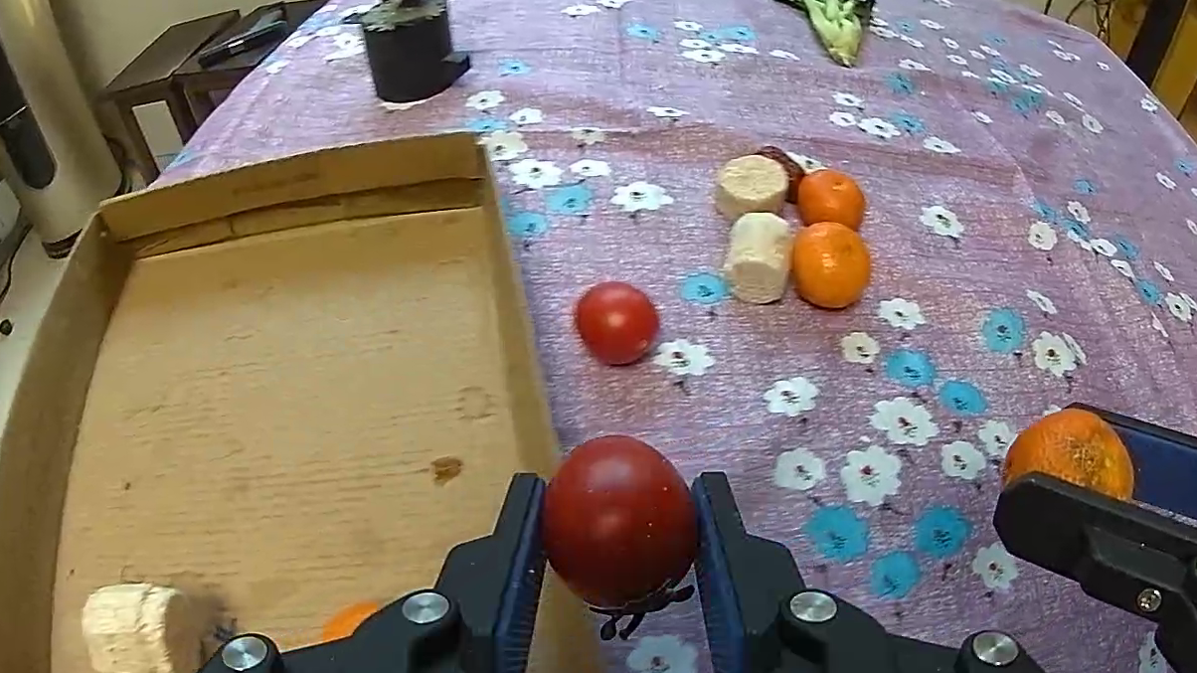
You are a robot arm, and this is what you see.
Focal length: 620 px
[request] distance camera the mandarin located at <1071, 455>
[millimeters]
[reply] In camera coordinates, the mandarin located at <1071, 455> has a depth of 98 millimeters.
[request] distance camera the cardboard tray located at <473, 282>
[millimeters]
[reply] In camera coordinates, the cardboard tray located at <473, 282> has a depth of 251 millimeters.
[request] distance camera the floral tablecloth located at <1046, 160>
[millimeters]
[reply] In camera coordinates, the floral tablecloth located at <1046, 160> has a depth of 349 millimeters.
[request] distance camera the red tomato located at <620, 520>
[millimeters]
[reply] In camera coordinates, the red tomato located at <620, 520> has a depth of 102 millimeters.
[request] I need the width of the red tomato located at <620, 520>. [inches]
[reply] Side to side, the width of the red tomato located at <620, 520> is about 1.1 inches.
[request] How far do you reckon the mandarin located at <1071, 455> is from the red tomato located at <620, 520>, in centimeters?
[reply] A straight line from the mandarin located at <1071, 455> to the red tomato located at <620, 520> would be 9.2 centimeters long.
